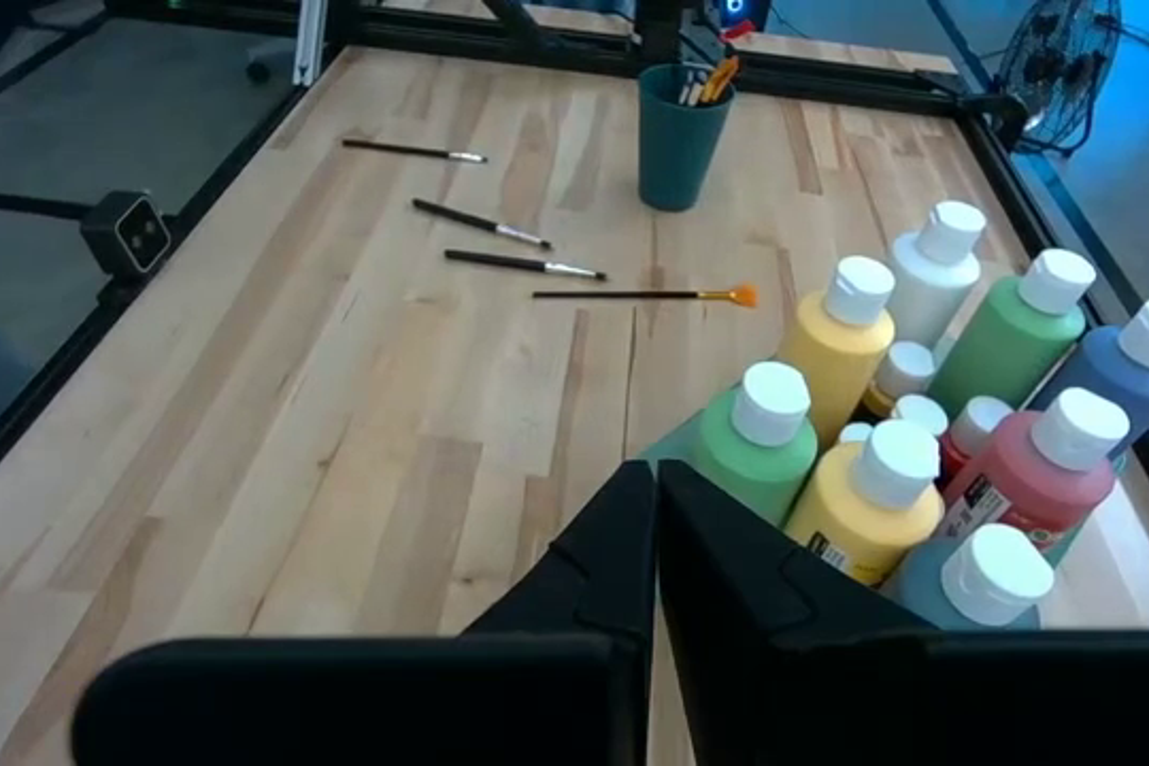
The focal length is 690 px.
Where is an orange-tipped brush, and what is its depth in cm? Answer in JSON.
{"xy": [741, 294], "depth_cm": 55.7}
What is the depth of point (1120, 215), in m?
2.339
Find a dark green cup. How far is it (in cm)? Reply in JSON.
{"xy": [679, 128], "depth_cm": 56.4}
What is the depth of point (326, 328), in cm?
49.3
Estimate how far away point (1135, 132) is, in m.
2.789
